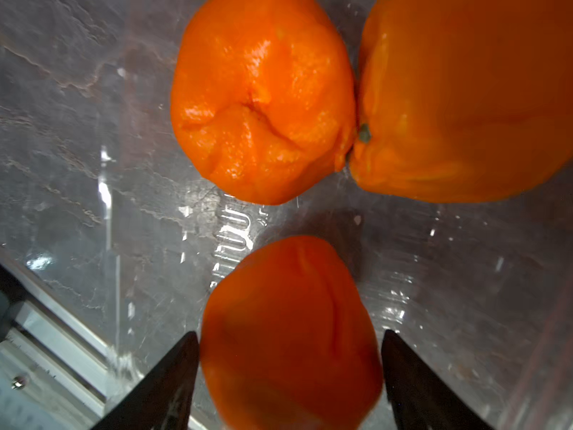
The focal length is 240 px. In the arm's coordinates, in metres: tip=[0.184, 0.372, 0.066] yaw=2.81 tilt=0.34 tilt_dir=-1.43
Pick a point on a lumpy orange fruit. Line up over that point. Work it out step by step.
Lumpy orange fruit: pixel (490, 79)
Going straight down, the gripper lands at: (288, 348)
Offset right in the image ≈ 0.055 m
Offset up in the image ≈ 0.088 m
Image right, in the arm's axes = (cos(yaw), sin(yaw)) = (cos(2.81), sin(2.81)) = (-0.946, 0.326)
Image up, in the arm's axes = (-sin(yaw), cos(yaw)) = (-0.326, -0.946)
Move = offset right × image right + offset up × image up = 0.055 × (-0.946, 0.326) + 0.088 × (-0.326, -0.946) = (-0.081, -0.065) m
Goal = tip + move = (0.184, 0.372) + (-0.081, -0.065) = (0.103, 0.307) m
Length of the move = √((-0.081)² + (-0.065)²) = 0.104 m
Lined up to begin with (within 0.02 m)? 0.104 ≥ 0.02, so no
